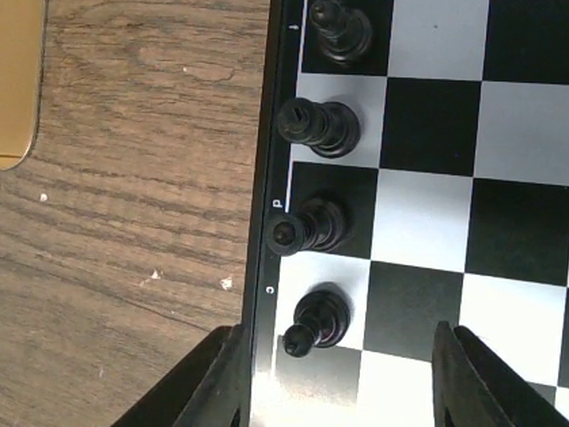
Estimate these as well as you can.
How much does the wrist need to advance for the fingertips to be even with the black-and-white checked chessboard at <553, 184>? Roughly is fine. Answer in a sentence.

The axial distance from the jaws to the black-and-white checked chessboard at <553, 184> is 78 millimetres.

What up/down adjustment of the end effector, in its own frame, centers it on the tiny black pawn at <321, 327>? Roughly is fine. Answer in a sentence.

The up/down move of the end effector in its own frame that lines it up with the tiny black pawn at <321, 327> is 49 millimetres down.

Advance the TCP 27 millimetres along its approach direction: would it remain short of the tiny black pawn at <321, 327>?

Yes

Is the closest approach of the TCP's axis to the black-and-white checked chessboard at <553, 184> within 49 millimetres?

No

